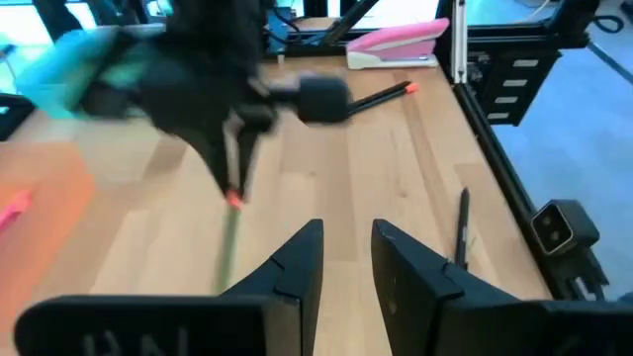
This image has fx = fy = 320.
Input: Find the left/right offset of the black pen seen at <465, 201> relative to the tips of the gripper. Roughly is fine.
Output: right: 17 centimeters
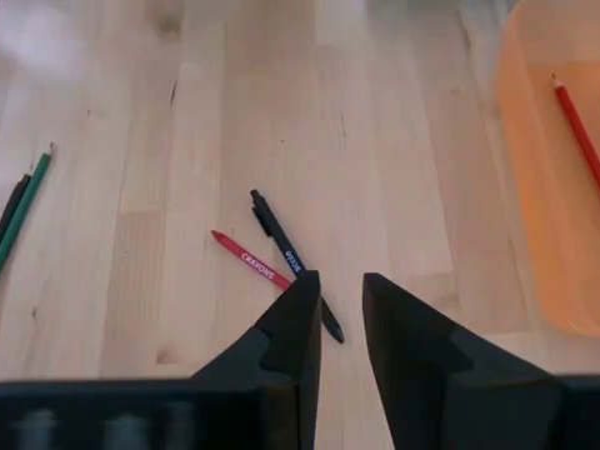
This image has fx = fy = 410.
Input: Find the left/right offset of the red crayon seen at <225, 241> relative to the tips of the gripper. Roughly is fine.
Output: left: 8 centimeters
